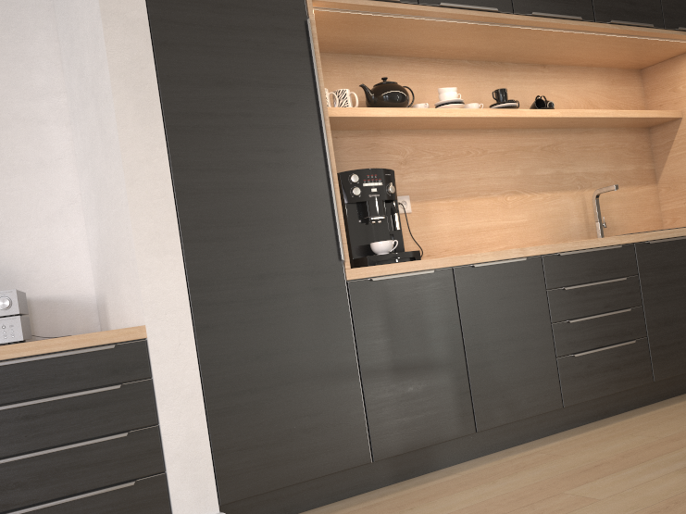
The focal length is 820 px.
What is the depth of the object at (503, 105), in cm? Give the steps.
Edge pixels: (489, 105), (519, 105)
Physical size: about 15.3 cm
Apparent size = 519 - 489 = 30 px
Depth = focal length * physical size / apparent size = 820 * 15.3 / 30 = 418.2 cm
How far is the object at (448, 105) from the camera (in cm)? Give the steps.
Edge pixels: (434, 105), (466, 105)
Physical size: about 15.3 cm
Apparent size = 466 - 434 = 32 px
Depth = focal length * physical size / apparent size = 820 * 15.3 / 32 = 392.1 cm
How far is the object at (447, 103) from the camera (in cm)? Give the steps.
Edge pixels: (434, 105), (464, 102)
Physical size: about 14.5 cm
Apparent size = sqrt((464 - 434)^2 + (105 - 102)^2) = 30 px
Depth = focal length * physical size / apparent size = 820 * 14.5 / 30 = 396.3 cm
